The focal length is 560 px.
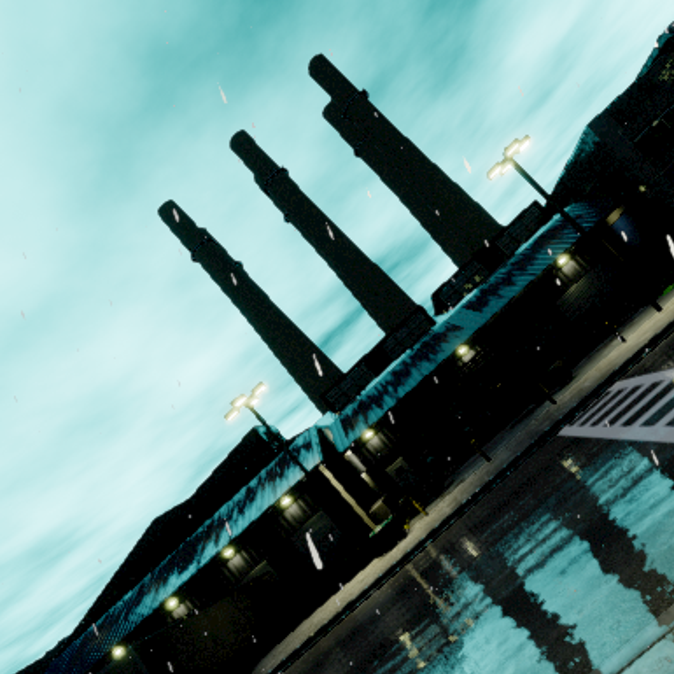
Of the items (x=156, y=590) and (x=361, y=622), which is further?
(x=156, y=590)

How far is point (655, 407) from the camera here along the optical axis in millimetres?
13105

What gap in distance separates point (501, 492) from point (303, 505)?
1922cm

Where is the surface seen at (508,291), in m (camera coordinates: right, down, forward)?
(11.10, -2.68, 36.26)

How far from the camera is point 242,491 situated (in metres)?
35.2

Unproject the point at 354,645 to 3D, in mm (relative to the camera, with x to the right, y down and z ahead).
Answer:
(514, 8941, 15150)

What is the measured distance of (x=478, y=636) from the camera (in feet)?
29.6

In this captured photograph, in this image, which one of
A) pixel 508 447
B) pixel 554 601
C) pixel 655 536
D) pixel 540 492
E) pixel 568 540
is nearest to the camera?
pixel 655 536

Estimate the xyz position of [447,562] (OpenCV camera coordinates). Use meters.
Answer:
(3.19, 6.56, 15.32)

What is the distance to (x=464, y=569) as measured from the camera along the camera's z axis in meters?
13.3

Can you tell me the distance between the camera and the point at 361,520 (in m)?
34.0

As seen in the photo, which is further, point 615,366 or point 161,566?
point 161,566

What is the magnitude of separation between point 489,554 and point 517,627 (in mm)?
4838

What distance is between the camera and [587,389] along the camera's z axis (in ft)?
69.8

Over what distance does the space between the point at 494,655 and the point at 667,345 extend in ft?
46.8

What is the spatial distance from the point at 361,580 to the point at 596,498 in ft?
48.9

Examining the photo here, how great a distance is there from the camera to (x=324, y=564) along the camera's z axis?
34171 mm

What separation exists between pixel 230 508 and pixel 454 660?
27.2 meters

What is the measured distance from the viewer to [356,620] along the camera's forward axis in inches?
707

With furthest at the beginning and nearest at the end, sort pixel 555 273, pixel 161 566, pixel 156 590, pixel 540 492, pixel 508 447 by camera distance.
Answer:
pixel 555 273 → pixel 161 566 → pixel 156 590 → pixel 508 447 → pixel 540 492

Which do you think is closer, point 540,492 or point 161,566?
point 540,492

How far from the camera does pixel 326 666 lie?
15513 mm

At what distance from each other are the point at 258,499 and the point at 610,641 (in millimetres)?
27207
